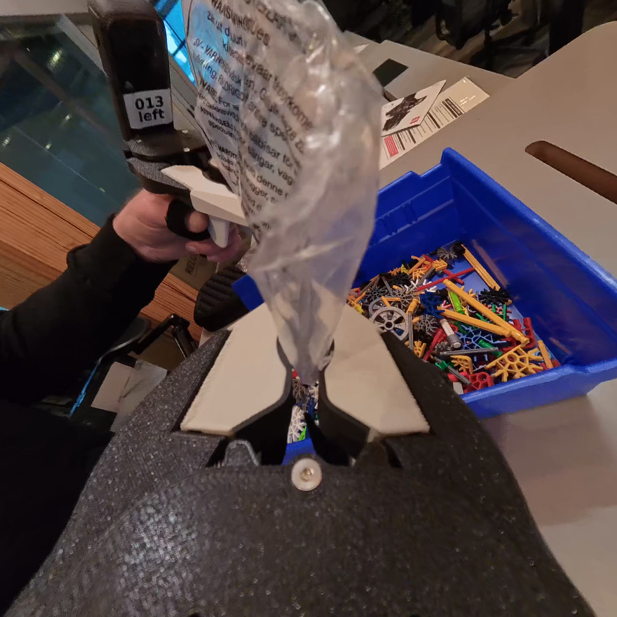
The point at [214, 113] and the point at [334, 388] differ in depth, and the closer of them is the point at [334, 388].
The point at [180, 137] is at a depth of twenty-four centimetres.
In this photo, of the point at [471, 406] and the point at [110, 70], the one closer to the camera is the point at [471, 406].
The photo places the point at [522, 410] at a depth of nineteen centimetres.
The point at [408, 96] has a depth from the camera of seventy-eight centimetres.
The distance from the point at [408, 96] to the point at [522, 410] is ninety-three centimetres.
